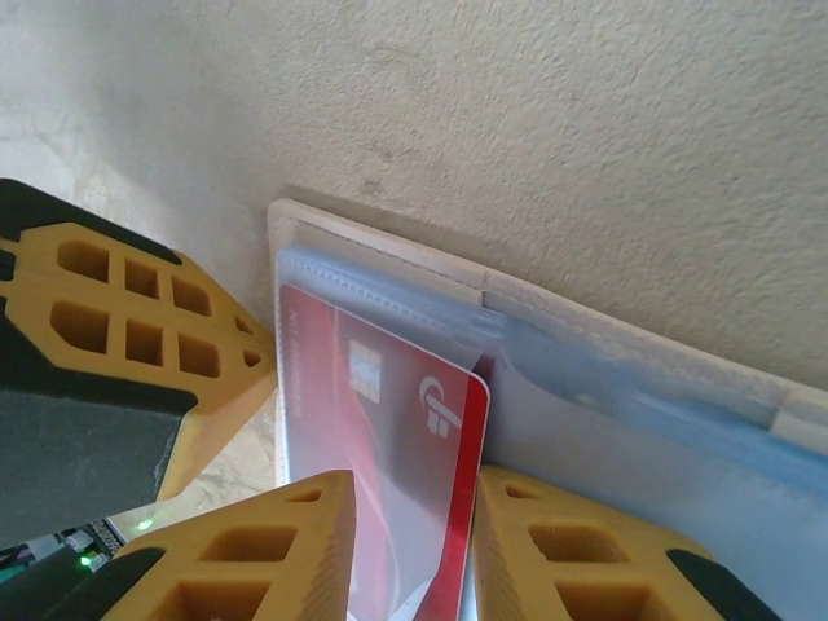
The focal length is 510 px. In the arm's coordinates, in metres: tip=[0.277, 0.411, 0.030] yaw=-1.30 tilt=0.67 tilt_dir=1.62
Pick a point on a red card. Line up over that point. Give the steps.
Red card: pixel (378, 408)
Going straight down, the gripper lands at: (431, 476)
Gap right in the picture ≈ -0.014 m
Gap up in the picture ≈ 0.010 m
Picture right, in the arm's axes = (cos(yaw), sin(yaw)) = (cos(-1.30), sin(-1.30)) = (0.267, -0.964)
Picture up, in the arm's axes = (-sin(yaw), cos(yaw)) = (0.964, 0.267)
Move = gap right * picture right + gap up * picture up = -0.014 * (0.267, -0.964) + 0.010 * (0.964, 0.267) = (0.006, 0.016) m
Target = tip + move = (0.277, 0.411) + (0.006, 0.016) = (0.283, 0.427) m
Length of the move = sqrt(0.006^2 + 0.016^2) = 0.017 m
Lined up before moving (within 0.02 m)? 0.017 < 0.02, so yes
